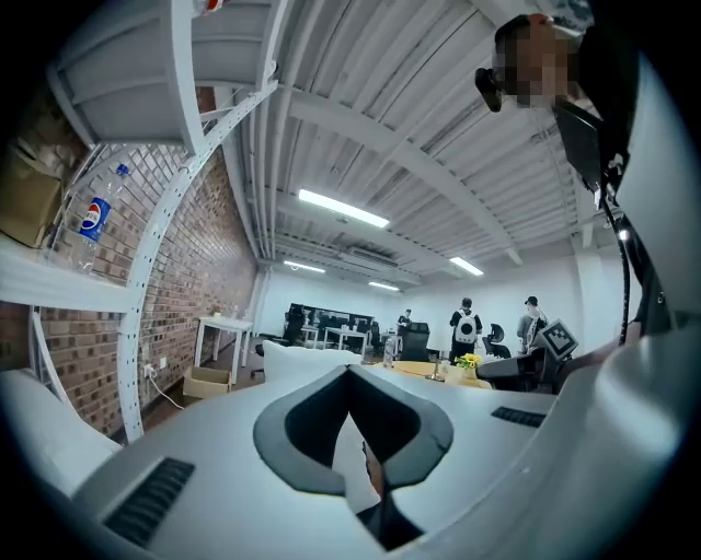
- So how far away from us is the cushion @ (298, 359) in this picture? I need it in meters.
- Roughly 0.508 m
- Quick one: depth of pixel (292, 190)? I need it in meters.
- Roughly 2.538 m
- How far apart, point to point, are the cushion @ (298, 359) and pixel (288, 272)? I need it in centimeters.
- Roughly 474.8 cm
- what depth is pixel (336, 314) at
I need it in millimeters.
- Roughly 4962 mm
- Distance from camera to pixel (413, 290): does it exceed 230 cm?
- Yes
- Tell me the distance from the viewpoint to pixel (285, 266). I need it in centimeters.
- Roughly 494.9 cm
